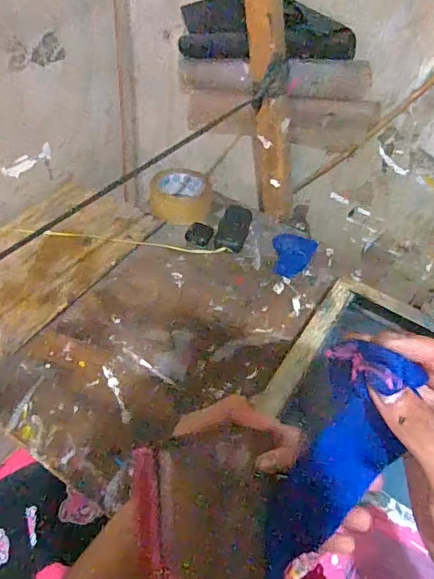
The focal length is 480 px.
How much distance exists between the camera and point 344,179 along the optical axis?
803 mm

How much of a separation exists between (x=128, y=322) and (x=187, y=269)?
0.14 m

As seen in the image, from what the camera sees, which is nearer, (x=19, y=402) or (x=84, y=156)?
(x=19, y=402)

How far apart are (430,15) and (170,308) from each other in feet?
1.73

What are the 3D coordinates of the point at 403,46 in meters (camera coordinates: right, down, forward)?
(0.251, -0.327, 0.643)

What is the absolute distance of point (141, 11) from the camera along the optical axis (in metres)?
0.86

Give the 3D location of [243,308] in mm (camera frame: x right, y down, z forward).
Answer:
(41, 30, 739)

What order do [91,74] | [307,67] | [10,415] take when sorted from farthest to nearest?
[91,74], [307,67], [10,415]

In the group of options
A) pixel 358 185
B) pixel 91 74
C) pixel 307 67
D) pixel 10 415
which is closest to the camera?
pixel 10 415

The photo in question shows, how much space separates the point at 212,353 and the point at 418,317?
313 mm

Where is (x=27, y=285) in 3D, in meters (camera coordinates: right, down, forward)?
(-0.294, -0.006, 0.754)

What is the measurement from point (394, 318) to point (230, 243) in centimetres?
29.6

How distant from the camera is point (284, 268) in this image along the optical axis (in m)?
0.80

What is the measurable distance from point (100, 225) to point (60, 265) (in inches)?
4.18

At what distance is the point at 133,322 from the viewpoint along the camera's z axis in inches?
28.21

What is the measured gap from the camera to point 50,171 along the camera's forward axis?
0.90 m

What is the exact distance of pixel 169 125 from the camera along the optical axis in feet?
3.13

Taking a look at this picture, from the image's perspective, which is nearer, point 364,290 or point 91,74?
point 364,290

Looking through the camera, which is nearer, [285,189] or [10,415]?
[10,415]

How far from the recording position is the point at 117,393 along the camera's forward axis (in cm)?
63.5

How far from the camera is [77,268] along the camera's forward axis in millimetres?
781

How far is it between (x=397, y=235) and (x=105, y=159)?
1.919 ft

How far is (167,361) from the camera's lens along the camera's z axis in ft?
2.21
